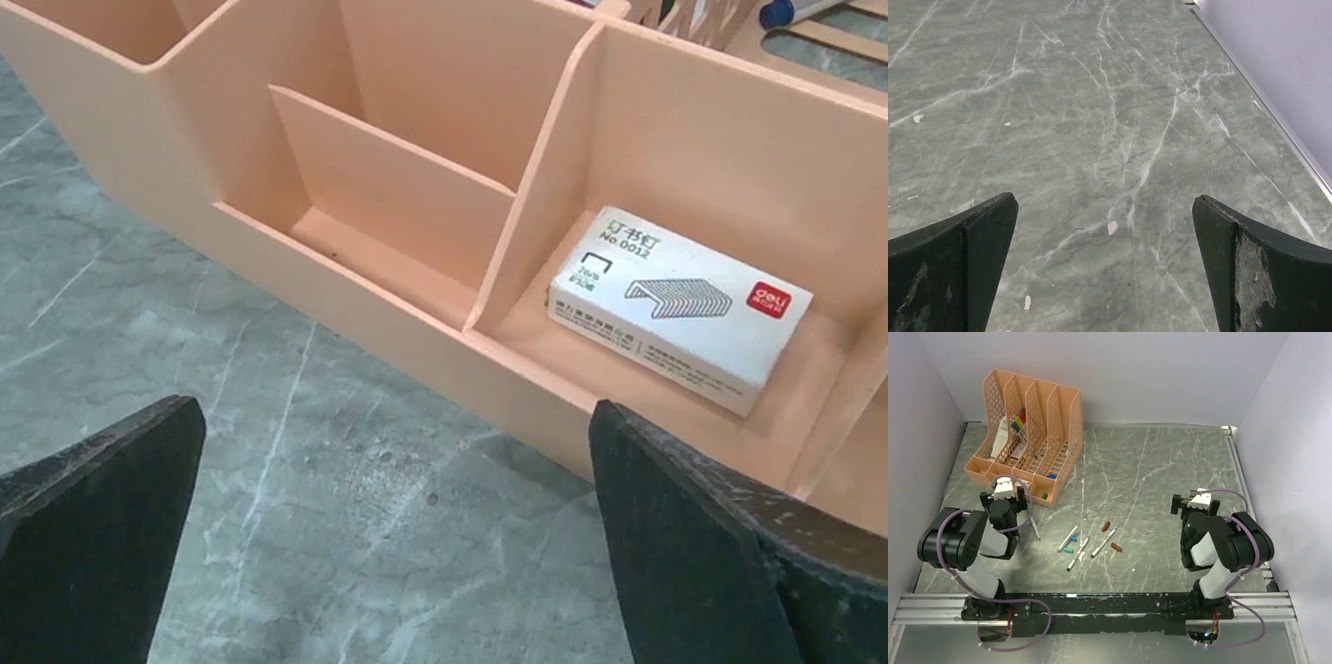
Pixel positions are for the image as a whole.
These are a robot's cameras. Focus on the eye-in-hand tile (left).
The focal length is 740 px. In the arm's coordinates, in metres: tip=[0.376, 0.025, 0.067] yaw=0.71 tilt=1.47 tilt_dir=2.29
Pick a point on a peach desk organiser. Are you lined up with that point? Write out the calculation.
Peach desk organiser: at (420, 344)
Spot straight below the gripper: (424, 515)
Gap right in the picture ≈ 0.001 m
Gap up in the picture ≈ 0.037 m
Picture right, in the arm's axes = (cos(yaw), sin(yaw)) = (cos(0.71), sin(0.71)) = (0.758, 0.652)
Picture up, in the arm's axes = (-sin(yaw), cos(yaw)) = (-0.652, 0.758)
Move = gap right × picture right + gap up × picture up = 0.001 × (0.758, 0.652) + 0.037 × (-0.652, 0.758) = (-0.023, 0.029) m
New position = tip + move = (0.376, 0.025) + (-0.023, 0.029) = (0.353, 0.054) m
Distance to move = √((-0.023)² + 0.029²) = 0.037 m
Lined up (within 0.02 m)? 0.037 ≥ 0.02, so no
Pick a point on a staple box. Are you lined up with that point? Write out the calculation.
Staple box: at (680, 306)
Spot straight below the gripper: (424, 515)
Gap right in the picture ≈ 0.065 m
Gap up in the picture ≈ 0.034 m
Picture right, in the arm's axes = (cos(yaw), sin(yaw)) = (cos(0.71), sin(0.71)) = (0.758, 0.652)
Picture up, in the arm's axes = (-sin(yaw), cos(yaw)) = (-0.652, 0.758)
Move = gap right × picture right + gap up × picture up = 0.065 × (0.758, 0.652) + 0.034 × (-0.652, 0.758) = (0.027, 0.068) m
New position = tip + move = (0.376, 0.025) + (0.027, 0.068) = (0.403, 0.093) m
Distance to move = √(0.027² + 0.068²) = 0.073 m
Lined up (within 0.02 m)? 0.073 ≥ 0.02, so no
